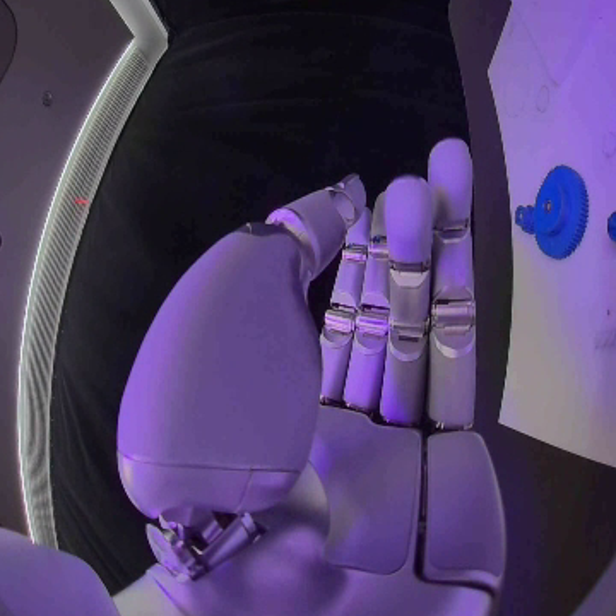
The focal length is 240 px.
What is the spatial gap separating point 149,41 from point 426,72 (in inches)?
65.38

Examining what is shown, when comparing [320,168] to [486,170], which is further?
[320,168]

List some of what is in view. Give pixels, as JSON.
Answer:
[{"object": "disc", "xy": [558, 213]}]

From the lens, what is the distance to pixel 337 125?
66.8 centimetres

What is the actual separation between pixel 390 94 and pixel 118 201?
1.326 metres

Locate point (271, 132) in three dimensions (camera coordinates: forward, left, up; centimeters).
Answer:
(72.3, 12.8, 49.4)

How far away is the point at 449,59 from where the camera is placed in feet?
1.886

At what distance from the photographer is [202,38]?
86.5 cm

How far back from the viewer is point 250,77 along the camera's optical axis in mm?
762

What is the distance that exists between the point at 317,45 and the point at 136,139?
3.431ft

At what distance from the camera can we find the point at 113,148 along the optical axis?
1014 millimetres

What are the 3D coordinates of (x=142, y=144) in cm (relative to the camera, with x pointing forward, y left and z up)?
(91.4, 87.5, 66.7)

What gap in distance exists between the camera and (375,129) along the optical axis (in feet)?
2.096

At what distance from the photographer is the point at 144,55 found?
950 mm

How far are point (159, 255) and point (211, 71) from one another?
0.759 m

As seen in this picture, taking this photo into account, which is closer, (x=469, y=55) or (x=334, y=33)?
(x=469, y=55)

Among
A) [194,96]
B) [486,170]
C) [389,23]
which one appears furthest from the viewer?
[194,96]

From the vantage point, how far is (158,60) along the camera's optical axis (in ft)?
3.200
